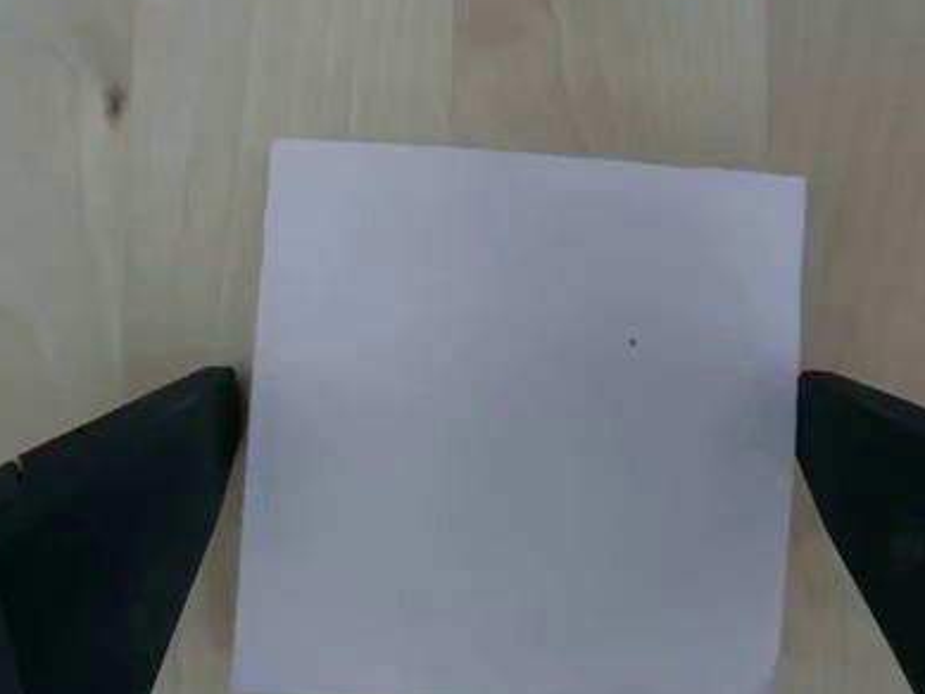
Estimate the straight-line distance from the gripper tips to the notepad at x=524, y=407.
0.5 in

